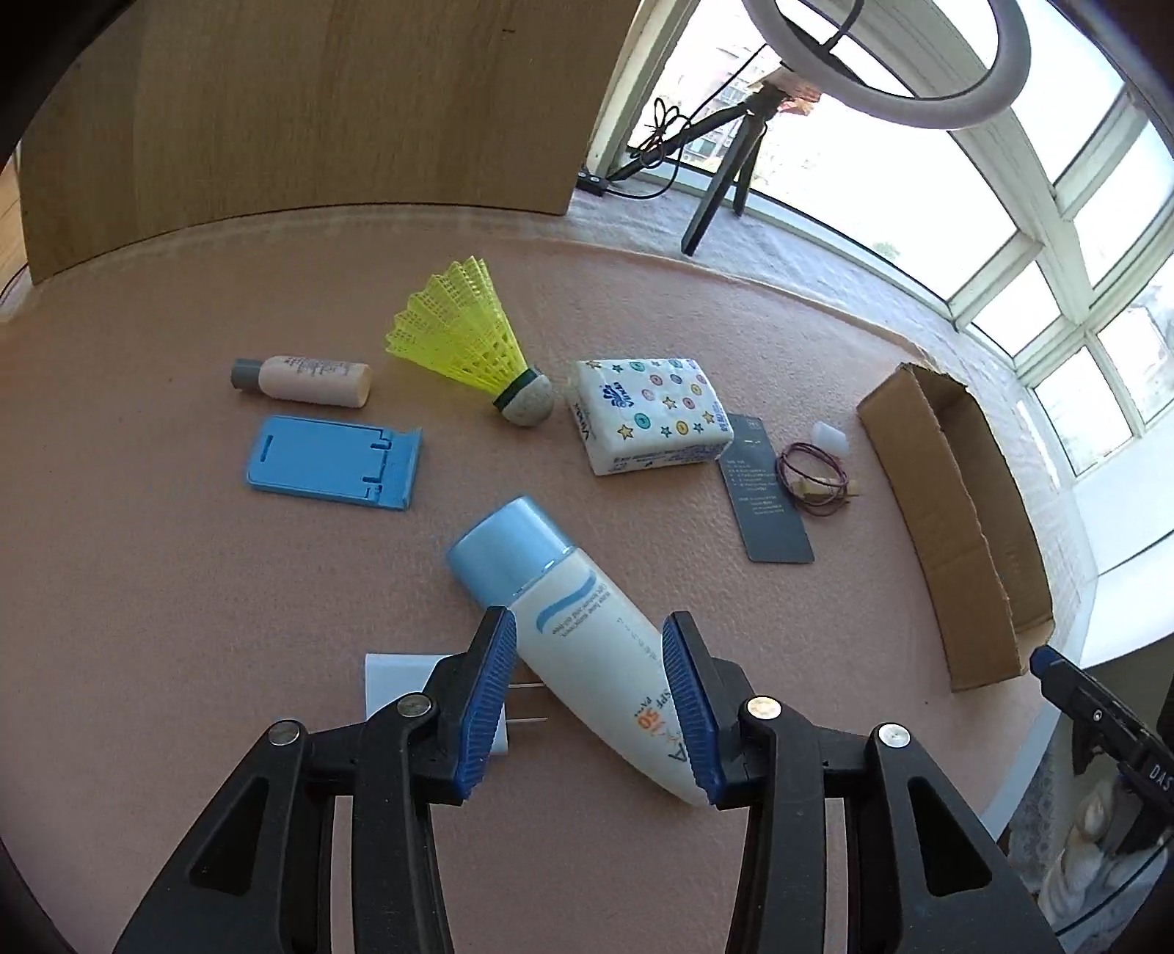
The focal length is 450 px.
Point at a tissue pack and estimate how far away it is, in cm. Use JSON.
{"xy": [650, 415], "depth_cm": 20.4}
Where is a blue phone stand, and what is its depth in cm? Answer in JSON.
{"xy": [331, 463], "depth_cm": 16.8}
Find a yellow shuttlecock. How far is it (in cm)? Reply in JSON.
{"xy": [470, 342], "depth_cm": 18.1}
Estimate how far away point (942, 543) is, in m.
0.255
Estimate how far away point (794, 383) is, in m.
0.311
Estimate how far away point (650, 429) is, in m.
0.201
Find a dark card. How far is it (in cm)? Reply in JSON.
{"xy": [767, 500], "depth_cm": 24.5}
